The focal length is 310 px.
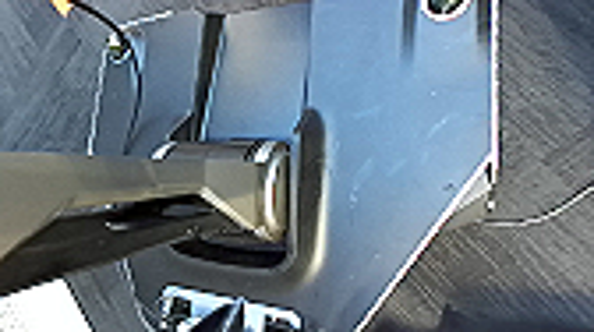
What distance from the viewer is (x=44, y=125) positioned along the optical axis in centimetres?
108.9

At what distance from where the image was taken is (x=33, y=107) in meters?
1.111

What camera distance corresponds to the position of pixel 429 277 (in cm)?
55.2

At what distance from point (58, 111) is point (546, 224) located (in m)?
1.351

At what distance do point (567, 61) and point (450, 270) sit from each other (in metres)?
0.385

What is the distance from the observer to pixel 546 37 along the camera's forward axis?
0.500 m

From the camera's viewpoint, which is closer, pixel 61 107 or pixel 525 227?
pixel 525 227

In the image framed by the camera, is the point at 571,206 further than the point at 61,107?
No

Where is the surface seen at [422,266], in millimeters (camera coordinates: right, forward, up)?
(242, 557, -177)

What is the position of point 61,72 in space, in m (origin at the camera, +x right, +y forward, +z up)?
(-0.765, 1.035, 0.326)

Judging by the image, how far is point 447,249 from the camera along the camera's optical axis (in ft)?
1.760

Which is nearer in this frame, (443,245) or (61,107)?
(443,245)

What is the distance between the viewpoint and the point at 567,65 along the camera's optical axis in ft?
1.591

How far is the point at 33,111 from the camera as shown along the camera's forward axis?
1112 millimetres

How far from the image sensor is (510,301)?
50.3 centimetres

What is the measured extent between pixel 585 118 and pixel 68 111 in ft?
4.337

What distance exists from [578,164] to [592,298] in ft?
0.666

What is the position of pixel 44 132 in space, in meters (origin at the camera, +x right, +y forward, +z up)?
(-0.869, 1.091, 0.129)

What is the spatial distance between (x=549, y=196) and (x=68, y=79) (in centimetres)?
131.3

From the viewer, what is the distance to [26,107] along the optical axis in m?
1.130

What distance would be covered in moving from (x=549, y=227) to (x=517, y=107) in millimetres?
199
